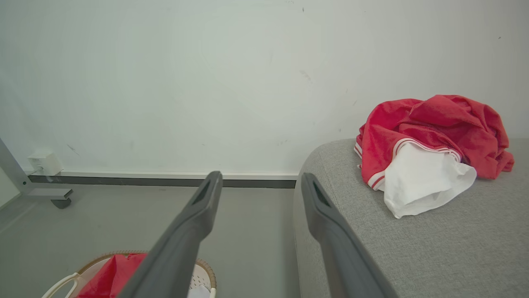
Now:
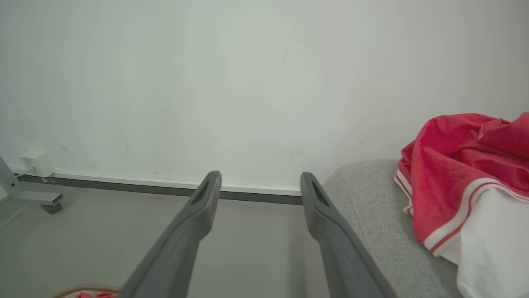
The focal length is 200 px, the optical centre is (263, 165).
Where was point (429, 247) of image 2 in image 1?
[370, 185]
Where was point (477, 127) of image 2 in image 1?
[410, 108]
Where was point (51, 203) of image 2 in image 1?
[63, 197]
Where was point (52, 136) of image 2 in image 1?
[59, 136]
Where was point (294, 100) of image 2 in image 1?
[280, 96]
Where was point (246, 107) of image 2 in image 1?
[239, 103]
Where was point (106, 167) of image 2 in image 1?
[111, 163]
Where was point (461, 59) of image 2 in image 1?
[412, 58]
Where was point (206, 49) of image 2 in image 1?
[203, 55]
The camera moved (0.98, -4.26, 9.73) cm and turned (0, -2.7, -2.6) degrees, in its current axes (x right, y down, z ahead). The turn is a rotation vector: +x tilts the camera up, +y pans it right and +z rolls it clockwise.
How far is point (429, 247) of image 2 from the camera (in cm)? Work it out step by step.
Same point in image 1: (370, 185)
Lens distortion: too large to triangulate
Depth ≈ 18.6 cm
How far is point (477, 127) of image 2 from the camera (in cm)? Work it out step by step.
Same point in image 1: (410, 108)
Lens distortion: too large to triangulate
Depth ≈ 24.3 cm
